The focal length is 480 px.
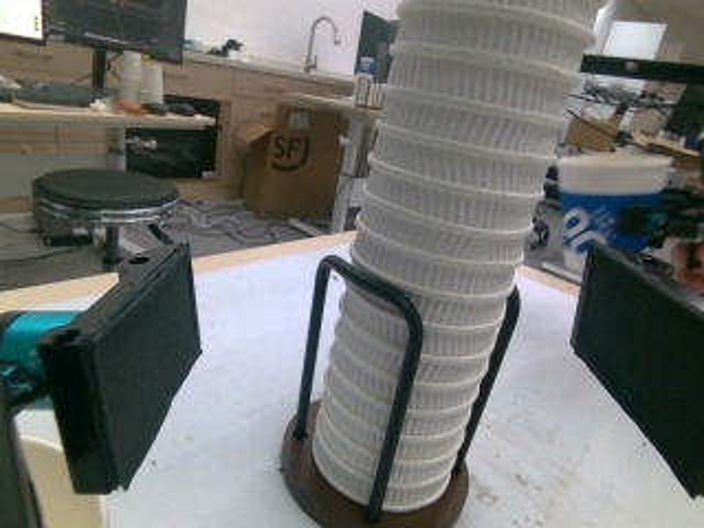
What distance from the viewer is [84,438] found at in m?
0.07

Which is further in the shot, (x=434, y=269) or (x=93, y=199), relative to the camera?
(x=93, y=199)

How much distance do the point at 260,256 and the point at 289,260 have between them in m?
0.03

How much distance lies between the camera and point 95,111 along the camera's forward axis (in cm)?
134.8

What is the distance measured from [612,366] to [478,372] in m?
0.14

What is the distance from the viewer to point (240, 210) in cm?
283.3

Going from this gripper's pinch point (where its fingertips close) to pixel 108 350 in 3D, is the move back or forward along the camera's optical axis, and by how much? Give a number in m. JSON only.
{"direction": "back", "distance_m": 0.048}

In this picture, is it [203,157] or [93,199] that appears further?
[203,157]

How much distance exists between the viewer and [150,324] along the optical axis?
7.8cm

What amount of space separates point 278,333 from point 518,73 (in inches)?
11.44

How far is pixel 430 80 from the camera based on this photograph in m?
0.18

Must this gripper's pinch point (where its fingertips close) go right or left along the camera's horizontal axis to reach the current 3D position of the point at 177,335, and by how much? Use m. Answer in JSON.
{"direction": "left", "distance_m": 0.040}

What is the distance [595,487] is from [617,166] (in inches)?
9.50

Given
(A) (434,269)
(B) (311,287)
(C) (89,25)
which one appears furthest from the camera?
(C) (89,25)

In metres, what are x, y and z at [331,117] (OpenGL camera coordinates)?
(-0.120, 0.823, -2.682)

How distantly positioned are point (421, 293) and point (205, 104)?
2.76 m

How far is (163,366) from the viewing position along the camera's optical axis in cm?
8.3

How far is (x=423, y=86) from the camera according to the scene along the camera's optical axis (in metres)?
0.18

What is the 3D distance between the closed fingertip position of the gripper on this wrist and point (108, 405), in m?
0.07

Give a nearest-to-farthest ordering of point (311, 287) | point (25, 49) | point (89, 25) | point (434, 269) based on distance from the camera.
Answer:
point (434, 269) → point (311, 287) → point (89, 25) → point (25, 49)

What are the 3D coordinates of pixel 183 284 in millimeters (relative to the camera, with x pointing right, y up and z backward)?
(-33, -4, -92)

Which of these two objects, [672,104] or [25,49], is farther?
[672,104]

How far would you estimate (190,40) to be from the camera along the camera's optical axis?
2.71 metres

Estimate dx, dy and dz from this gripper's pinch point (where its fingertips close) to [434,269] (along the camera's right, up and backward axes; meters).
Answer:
(0.025, 0.005, -0.078)

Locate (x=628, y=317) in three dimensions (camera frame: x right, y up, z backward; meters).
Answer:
(0.049, -0.010, -0.086)

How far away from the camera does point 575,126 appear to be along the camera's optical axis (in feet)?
8.59

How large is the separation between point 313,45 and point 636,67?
275.5cm
